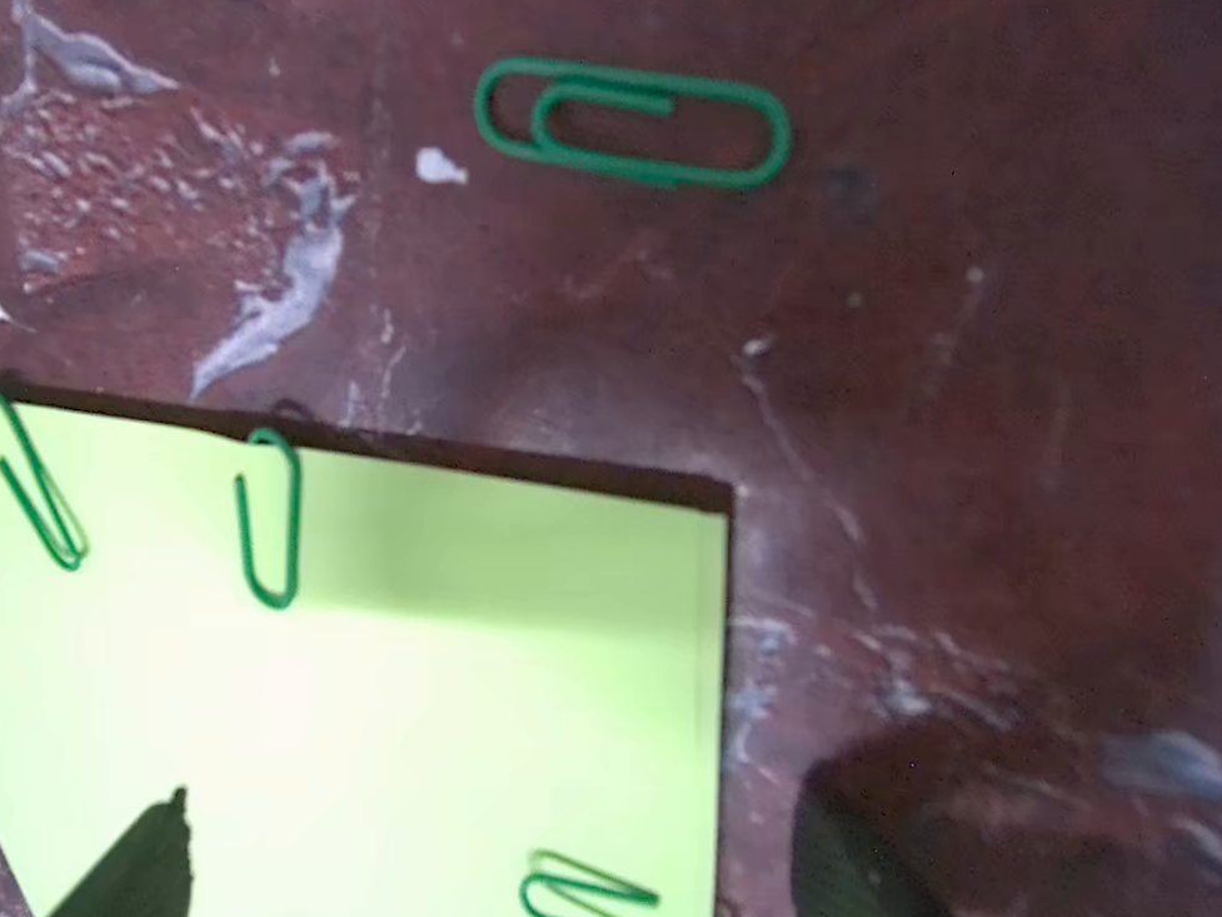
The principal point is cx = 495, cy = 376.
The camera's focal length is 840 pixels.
(1) Estimate the camera-relative 3D coordinates of the green paperclip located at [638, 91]. Units: centimetres. Axes: x right, y down, z forward.
Solution: [1.3, -2.2, 7.4]
(2) Compute the position of the yellow document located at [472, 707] relative to the camera in centimetres. Axis convention: x right, y down, z forward.
Solution: [-0.2, 4.1, 11.0]
